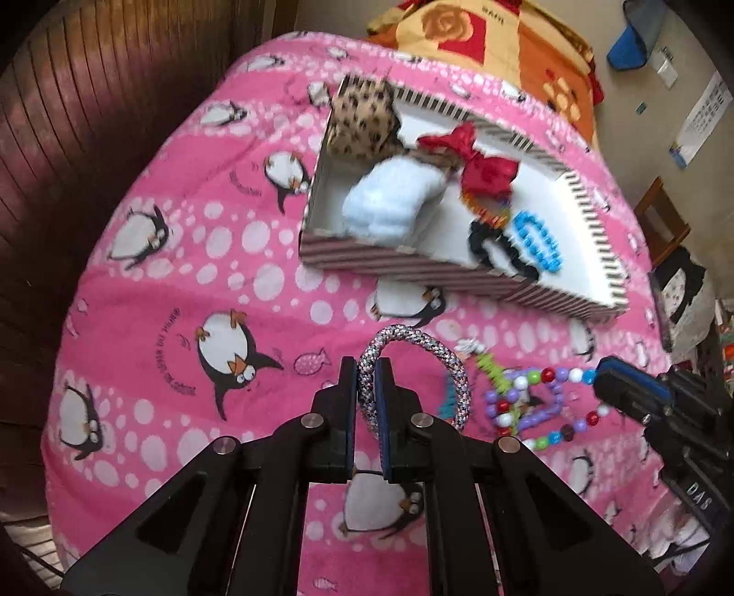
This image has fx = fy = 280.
1. How far away from the viewer does the spot at [500, 117] sit? Tell me briefly.
Roughly 0.320 metres from the viewpoint.
2. What's the camera's distance to the spot at [209, 378]? Tell me briefly.
0.133 metres from the camera.
3. Which of the spot at [246, 228] and the spot at [523, 169] is at the greater distance from the camera? Answer in a sentence.
The spot at [523, 169] is further away.
4. What is the depth value of the spot at [247, 239]? Answer in a sentence.
The depth is 0.168 metres.
5. Please tell me the depth of the spot at [208, 108] as seen from the camera. Answer in a sentence.
It's about 0.201 metres away.
